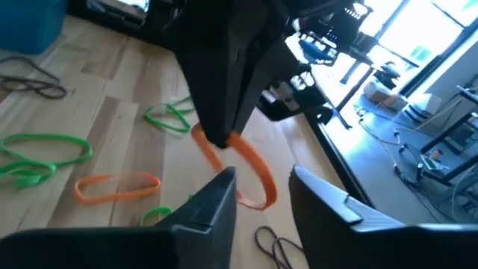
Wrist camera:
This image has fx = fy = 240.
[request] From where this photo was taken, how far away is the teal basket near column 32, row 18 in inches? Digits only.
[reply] 11.9
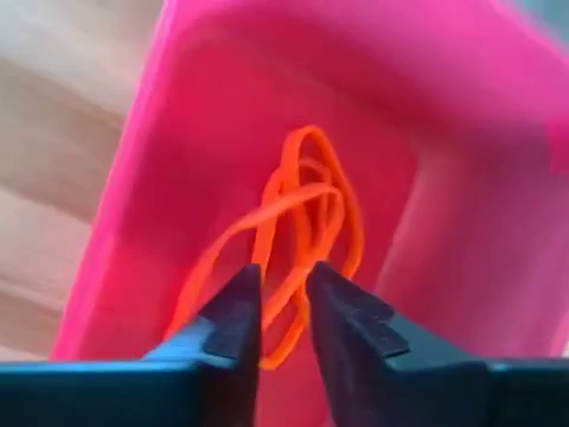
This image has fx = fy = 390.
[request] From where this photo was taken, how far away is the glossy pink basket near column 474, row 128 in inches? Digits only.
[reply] 5.0
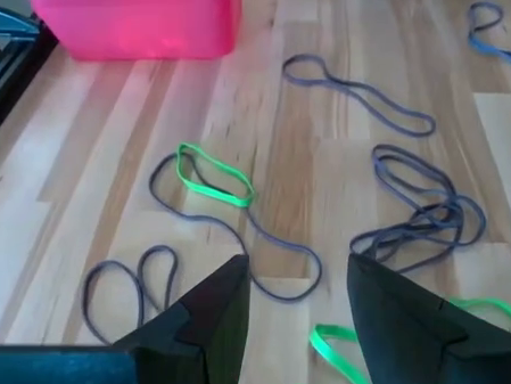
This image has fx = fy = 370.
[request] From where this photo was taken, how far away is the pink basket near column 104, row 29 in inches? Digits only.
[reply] 13.4
